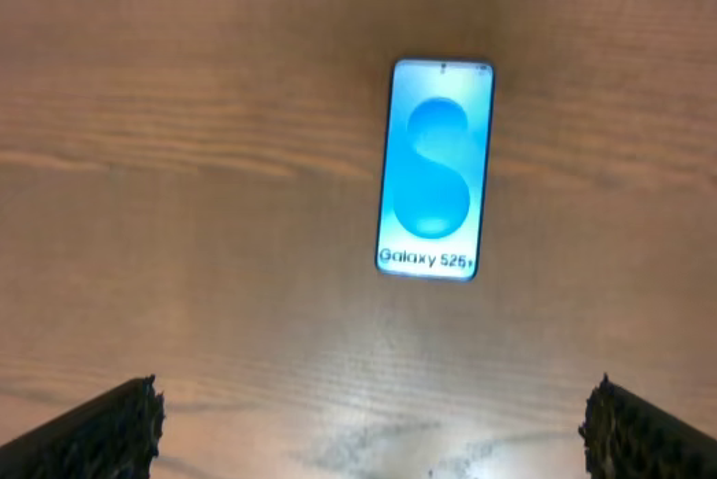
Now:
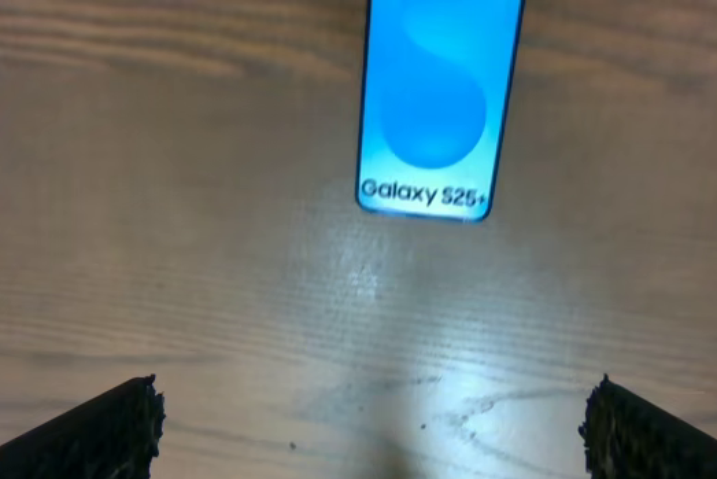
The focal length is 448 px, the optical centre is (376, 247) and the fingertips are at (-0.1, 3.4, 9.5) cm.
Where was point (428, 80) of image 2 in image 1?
[428, 176]
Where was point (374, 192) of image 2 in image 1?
[389, 258]
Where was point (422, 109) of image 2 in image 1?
[424, 196]
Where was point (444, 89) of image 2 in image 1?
[439, 182]
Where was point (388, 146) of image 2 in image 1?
[400, 222]
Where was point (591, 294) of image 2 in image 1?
[563, 342]
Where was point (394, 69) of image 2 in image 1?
[404, 170]
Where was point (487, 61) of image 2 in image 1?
[468, 162]
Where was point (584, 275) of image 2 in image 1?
[555, 326]
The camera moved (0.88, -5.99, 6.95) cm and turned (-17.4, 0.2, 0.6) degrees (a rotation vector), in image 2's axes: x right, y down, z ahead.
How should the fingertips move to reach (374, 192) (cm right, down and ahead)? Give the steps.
In image 1: (389, 258)
Lens distortion: small
Corrected for the turn = (389, 258) rotated by (17.4, -0.2, -0.6) degrees = (387, 118)
Parallax in y = 118 - 192 = -74 px
Pixels from centre = 118 - 247 = -129 px
Depth = (focal length * move down - pixels from centre * move ahead) / parallax = (448 * (-5.99) - (-129) * 6.95) / (-74) = (-2683.52 - (-896.55)) / (-74) = -1786.97 / (-74) = 24.1 cm
Right of the camera = (x - centre x) * depth / focal length = (374 - 376) * 24.1 / 448 = -0.1 cm
Down from the camera = (y - centre y) * depth / focal length = (192 - 247) * 24.1 / 448 = -3.0 cm
Offset = (right, down, depth) - fingertips = (-0.1, -3.0, 24.1) - (-0.1, 3.4, 9.5) = (0.0, -6.4, 14.6) cm
Between the fingers? no
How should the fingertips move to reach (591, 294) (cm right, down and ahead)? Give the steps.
In image 1: (563, 342)
Lens distortion: small
Corrected for the turn = (563, 342) rotated by (17.4, -0.2, -0.6) degrees = (558, 202)
Parallax in y = 202 - 294 = -92 px
Pixels from centre = 202 - 247 = -45 px
Depth = (focal length * move down - pixels from centre * move ahead) / parallax = (448 * (-5.99) - (-45) * 6.95) / (-92) = (-2683.52 - (-312.75)) / (-92) = -2370.77 / (-92) = 25.8 cm
Right of the camera = (x - centre x) * depth / focal length = (591 - 376) * 25.8 / 448 = 12.4 cm
Down from the camera = (y - centre y) * depth / focal length = (294 - 247) * 25.8 / 448 = 2.7 cm
Offset = (right, down, depth) - fingertips = (12.4, 2.7, 25.8) - (-0.1, 3.4, 9.5) = (12.5, -0.7, 16.3) cm
Between the fingers? no
